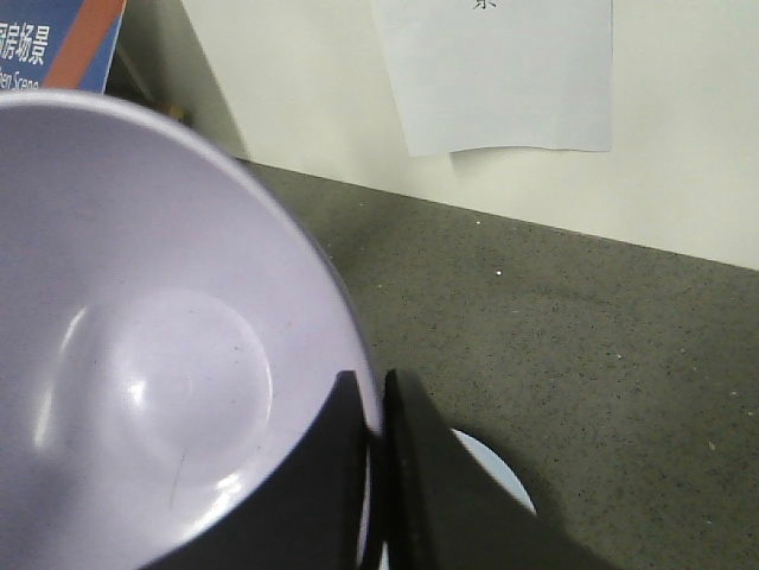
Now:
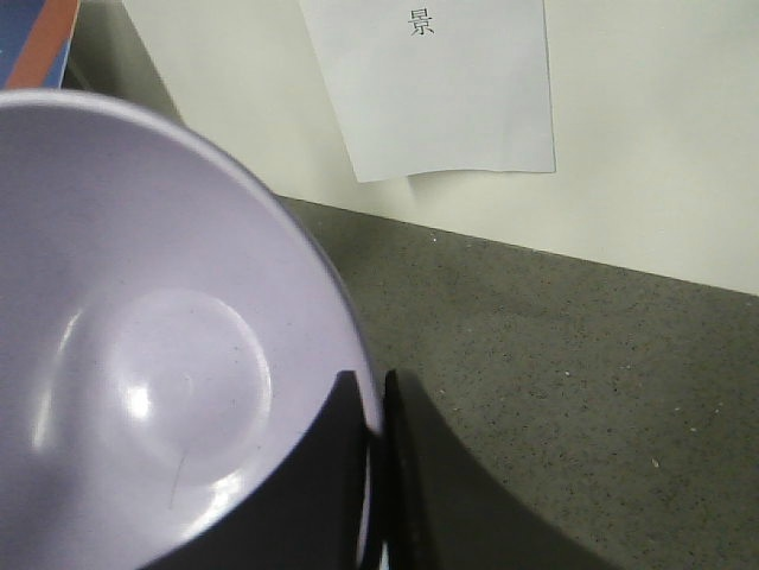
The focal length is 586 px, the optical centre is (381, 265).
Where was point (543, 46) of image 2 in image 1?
[608, 22]
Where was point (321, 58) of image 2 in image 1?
[378, 33]
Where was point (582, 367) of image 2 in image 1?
[634, 350]
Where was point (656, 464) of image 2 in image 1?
[713, 447]
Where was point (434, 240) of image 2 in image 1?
[478, 222]
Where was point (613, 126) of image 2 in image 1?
[676, 105]
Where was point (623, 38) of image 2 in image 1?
[693, 14]
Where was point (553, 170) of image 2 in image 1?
[608, 149]
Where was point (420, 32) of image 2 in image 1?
[482, 6]
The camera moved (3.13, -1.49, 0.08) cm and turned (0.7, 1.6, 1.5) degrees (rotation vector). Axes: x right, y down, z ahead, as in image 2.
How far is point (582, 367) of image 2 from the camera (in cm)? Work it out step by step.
In image 1: (634, 350)
Lens distortion: small
Corrected for the turn = (634, 350) rotated by (-0.7, -1.6, -1.5) degrees = (617, 350)
Shift in x = 617 - 582 = 35 px
Pixels from centre = 617 - 381 = 236 px
Depth = (focal length * move right - pixels from centre * move ahead) / shift = (586 * 3.13 - 236 * 0.08) / 35 = (1834.18 - 18.88) / 35 = 1815.3 / 35 = 51.9 cm
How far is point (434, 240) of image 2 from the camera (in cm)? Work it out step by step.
In image 1: (478, 222)
Lens distortion: small
Corrected for the turn = (478, 222) rotated by (-0.7, -1.6, -1.5) degrees = (460, 227)
Shift in x = 460 - 434 = 26 px
Pixels from centre = 460 - 381 = 79 px
Depth = (focal length * move right - pixels from centre * move ahead) / shift = (586 * 3.13 - 79 * 0.08) / 26 = (1834.18 - 6.32) / 26 = 1827.86 / 26 = 70.3 cm
